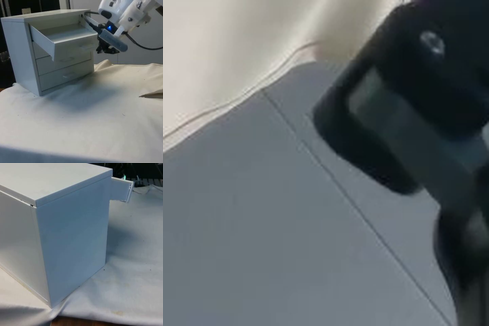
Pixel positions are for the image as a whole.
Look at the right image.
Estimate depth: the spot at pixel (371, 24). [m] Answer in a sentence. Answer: In camera coordinates, the spot at pixel (371, 24) has a depth of 0.689 m.
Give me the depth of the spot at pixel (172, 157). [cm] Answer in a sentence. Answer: The distance between the lens and the spot at pixel (172, 157) is 138.2 cm.
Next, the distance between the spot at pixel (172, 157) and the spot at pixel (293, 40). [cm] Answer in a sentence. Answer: A straight line from the spot at pixel (172, 157) to the spot at pixel (293, 40) would be 73.8 cm long.
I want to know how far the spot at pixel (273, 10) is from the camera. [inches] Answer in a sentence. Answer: The camera sees the spot at pixel (273, 10) at a depth of 24.2 in.
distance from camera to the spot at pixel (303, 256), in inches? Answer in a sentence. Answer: The camera sees the spot at pixel (303, 256) at a depth of 52.8 in.
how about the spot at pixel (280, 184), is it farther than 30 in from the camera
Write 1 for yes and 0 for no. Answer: 1
